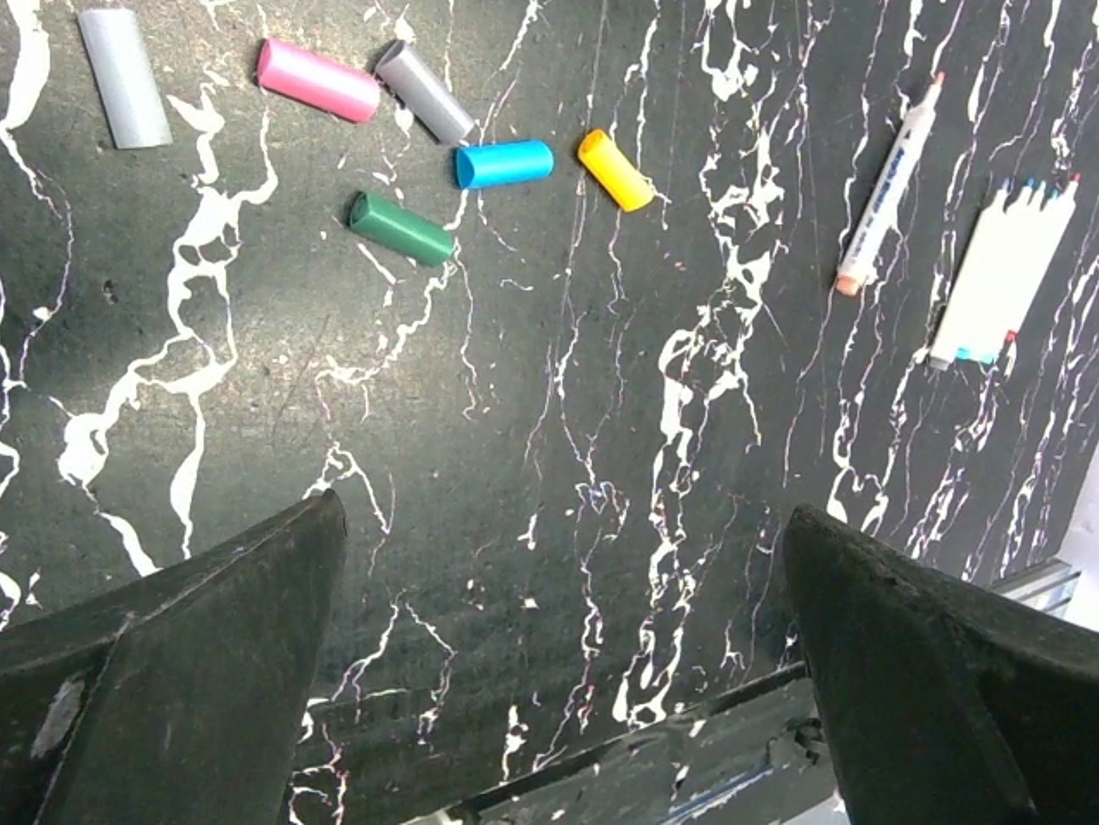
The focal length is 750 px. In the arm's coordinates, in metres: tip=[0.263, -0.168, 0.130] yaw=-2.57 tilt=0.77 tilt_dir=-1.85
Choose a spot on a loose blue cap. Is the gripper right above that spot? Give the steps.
Loose blue cap: at (504, 164)
Spot straight below the gripper: (348, 362)
Offset right in the picture ≈ 0.054 m
Offset up in the picture ≈ 0.058 m
Picture right, in the arm's axes = (cos(yaw), sin(yaw)) = (cos(-2.57), sin(-2.57)) = (-0.841, -0.541)
Picture up, in the arm's axes = (-sin(yaw), cos(yaw)) = (0.541, -0.841)
Move = offset right · picture right + offset up · picture up = 0.054 · (-0.841, -0.541) + 0.058 · (0.541, -0.841) = (-0.014, -0.078) m
New position = tip + move = (0.263, -0.168) + (-0.014, -0.078) = (0.249, -0.246) m
Distance to move = √((-0.014)² + (-0.078)²) = 0.079 m
Lined up (within 0.02 m)? 0.079 ≥ 0.02, so no
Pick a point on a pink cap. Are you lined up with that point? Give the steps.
Pink cap: at (318, 80)
Spot straight below the gripper: (348, 362)
Offset right in the picture ≈ -0.002 m
Offset up in the picture ≈ 0.082 m
Picture right, in the arm's axes = (cos(yaw), sin(yaw)) = (cos(-2.57), sin(-2.57)) = (-0.841, -0.541)
Picture up, in the arm's axes = (-sin(yaw), cos(yaw)) = (0.541, -0.841)
Move = offset right · picture right + offset up · picture up = -0.002 · (-0.841, -0.541) + 0.082 · (0.541, -0.841) = (0.046, -0.068) m
New position = tip + move = (0.263, -0.168) + (0.046, -0.068) = (0.309, -0.236) m
Distance to move = √(0.046² + (-0.068)²) = 0.082 m
Lined up (within 0.02 m)? 0.082 ≥ 0.02, so no
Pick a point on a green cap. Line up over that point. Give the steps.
Green cap: at (402, 226)
Spot straight below the gripper: (348, 362)
Offset right in the picture ≈ 0.018 m
Offset up in the picture ≈ 0.042 m
Picture right, in the arm's axes = (cos(yaw), sin(yaw)) = (cos(-2.57), sin(-2.57)) = (-0.841, -0.541)
Picture up, in the arm's axes = (-sin(yaw), cos(yaw)) = (0.541, -0.841)
Move = offset right · picture right + offset up · picture up = 0.018 · (-0.841, -0.541) + 0.042 · (0.541, -0.841) = (0.008, -0.045) m
New position = tip + move = (0.263, -0.168) + (0.008, -0.045) = (0.271, -0.213) m
Distance to move = √(0.008² + (-0.045)²) = 0.046 m
Lined up already (within 0.02 m)? 0.046 ≥ 0.02, so no
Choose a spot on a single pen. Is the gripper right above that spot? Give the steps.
Single pen: at (891, 185)
Spot straight below the gripper: (348, 362)
Offset right in the picture ≈ 0.273 m
Offset up in the picture ≈ 0.038 m
Picture right, in the arm's axes = (cos(yaw), sin(yaw)) = (cos(-2.57), sin(-2.57)) = (-0.841, -0.541)
Picture up, in the arm's axes = (-sin(yaw), cos(yaw)) = (0.541, -0.841)
Move = offset right · picture right + offset up · picture up = 0.273 · (-0.841, -0.541) + 0.038 · (0.541, -0.841) = (-0.209, -0.180) m
New position = tip + move = (0.263, -0.168) + (-0.209, -0.180) = (0.054, -0.348) m
Distance to move = √((-0.209)² + (-0.180)²) = 0.276 m
Lined up (within 0.02 m)? 0.276 ≥ 0.02, so no
